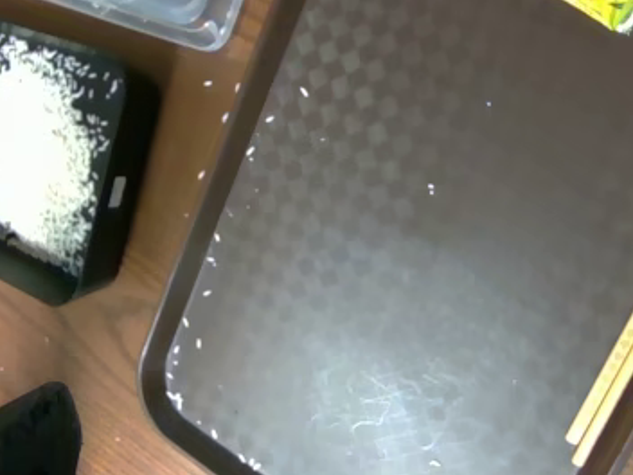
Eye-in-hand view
Along the viewing direction, how far away is the spot at [168, 56]? Roughly is fine. -> 429 millimeters
What's the depth to the spot at [162, 36]? Roughly is fine. -> 426 millimeters
What's the distance to the spot at [53, 344] from the camera position? Roughly is fine. -> 493 millimeters
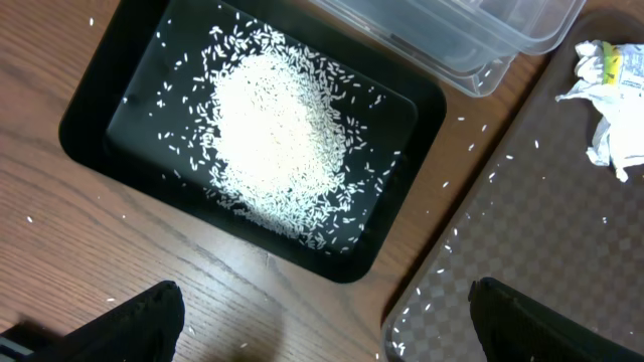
Along the viewing direction, how far away is the spot at [173, 328]? Roughly is fine. -> 92 millimeters
What's the depth to the spot at [21, 103]? Roughly is fine. -> 284 millimeters
What's the distance to the spot at [627, 129] from the camera position? Roughly is fine. -> 301 millimeters
